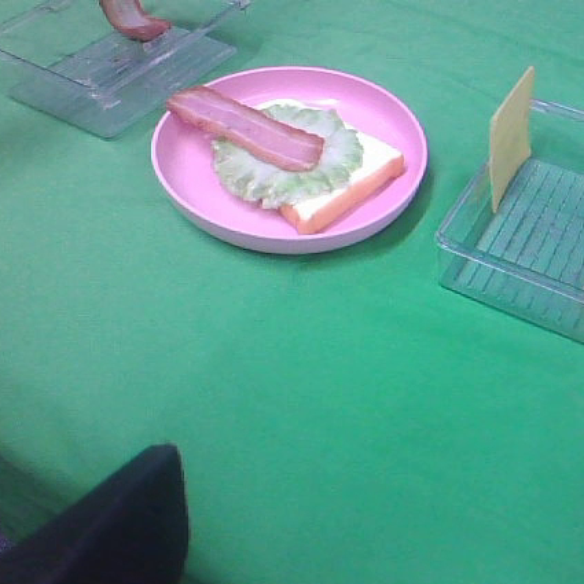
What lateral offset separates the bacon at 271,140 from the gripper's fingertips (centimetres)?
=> 7.7cm left.
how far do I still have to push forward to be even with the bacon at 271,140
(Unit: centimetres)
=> About 42.3cm.
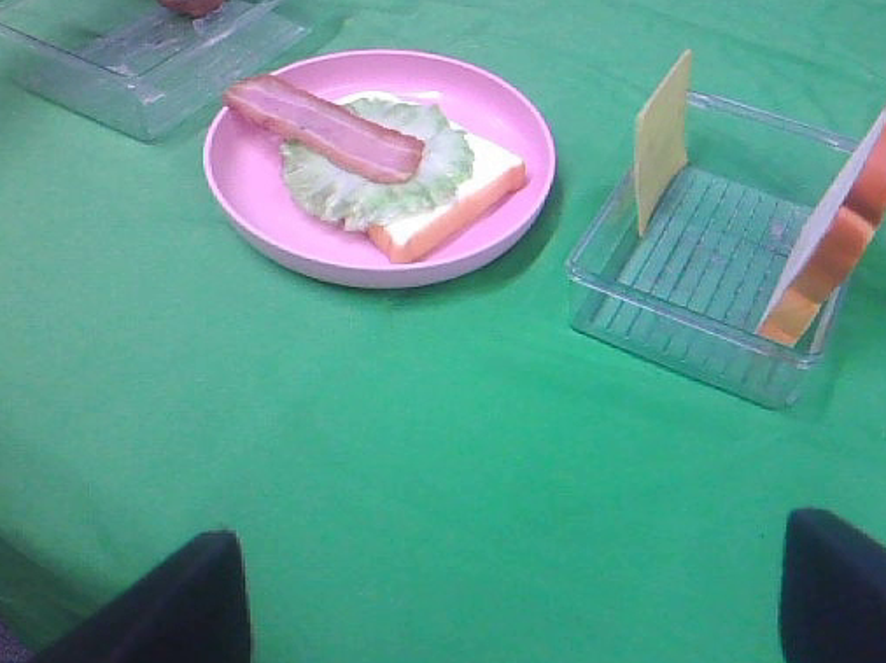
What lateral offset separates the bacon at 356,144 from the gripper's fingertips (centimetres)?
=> 7.7cm left.
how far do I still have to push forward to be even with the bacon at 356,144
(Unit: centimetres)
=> About 42.3cm.
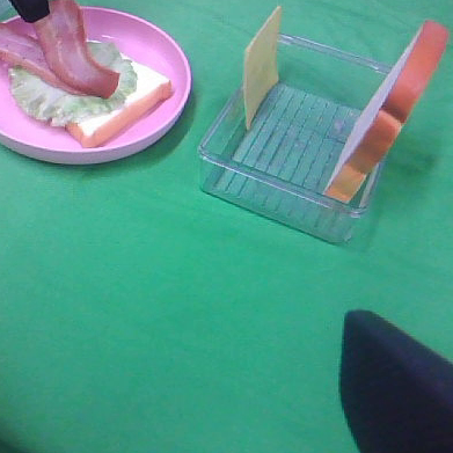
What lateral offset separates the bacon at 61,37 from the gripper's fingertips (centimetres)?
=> 7.4cm left.
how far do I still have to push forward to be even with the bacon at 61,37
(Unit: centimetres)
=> About 42.7cm.
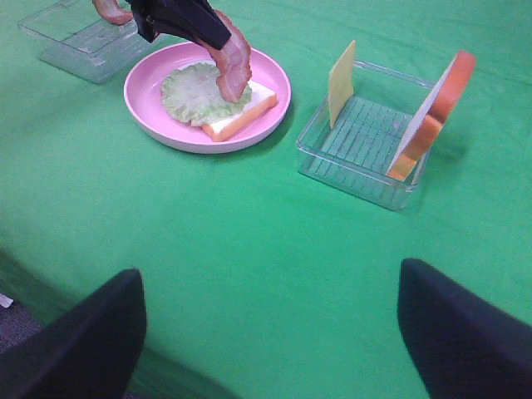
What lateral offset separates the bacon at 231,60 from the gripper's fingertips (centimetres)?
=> 3.0cm left.
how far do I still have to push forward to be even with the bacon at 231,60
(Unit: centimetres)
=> About 37.2cm.
